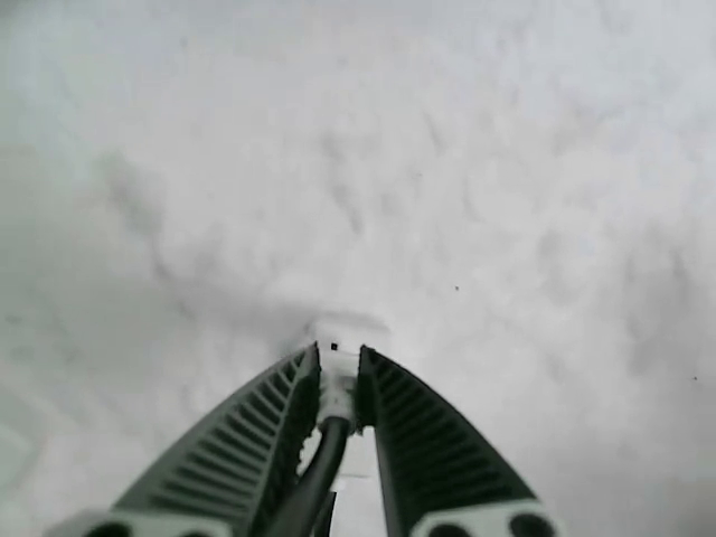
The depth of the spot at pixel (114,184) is 6.9 inches.
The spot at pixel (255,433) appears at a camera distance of 3.8 inches.
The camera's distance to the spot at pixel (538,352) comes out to 7.3 inches.
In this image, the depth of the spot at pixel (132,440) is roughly 7.0 inches.
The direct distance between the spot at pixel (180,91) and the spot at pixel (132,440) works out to 4.8 inches.
